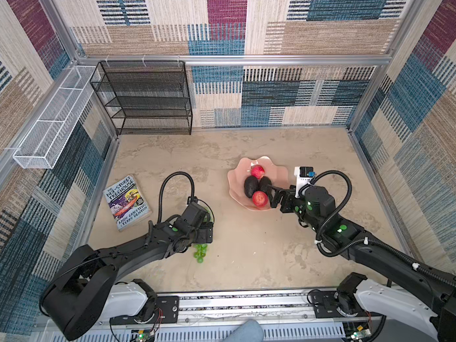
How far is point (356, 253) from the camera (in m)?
0.554
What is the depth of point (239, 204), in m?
0.918
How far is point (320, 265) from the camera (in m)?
0.831
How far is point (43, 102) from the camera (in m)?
0.775
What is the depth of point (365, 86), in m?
1.094
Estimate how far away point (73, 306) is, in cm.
42.0
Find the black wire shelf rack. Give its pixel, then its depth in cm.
(141, 98), 112.9 cm
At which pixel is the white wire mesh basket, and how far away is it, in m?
(42, 146), 0.718 m
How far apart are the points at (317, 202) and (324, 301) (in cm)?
37.2
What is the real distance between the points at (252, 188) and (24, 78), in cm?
80.5
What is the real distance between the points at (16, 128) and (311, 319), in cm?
100.9
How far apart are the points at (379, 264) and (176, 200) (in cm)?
70.1
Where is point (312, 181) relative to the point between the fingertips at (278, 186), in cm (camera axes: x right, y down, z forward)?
6.8, -3.2, -12.6
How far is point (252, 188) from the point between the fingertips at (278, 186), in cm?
15.5
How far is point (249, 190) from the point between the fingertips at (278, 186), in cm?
16.7
